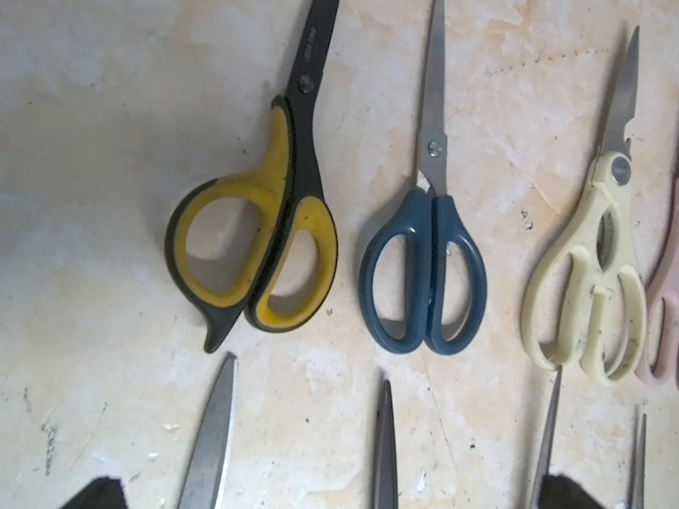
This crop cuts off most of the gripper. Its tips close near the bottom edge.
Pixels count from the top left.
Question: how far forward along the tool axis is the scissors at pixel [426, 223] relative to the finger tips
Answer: 12.1 cm

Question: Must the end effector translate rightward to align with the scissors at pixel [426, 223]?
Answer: Yes

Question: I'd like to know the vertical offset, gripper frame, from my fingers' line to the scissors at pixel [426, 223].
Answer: Up 0.9 cm

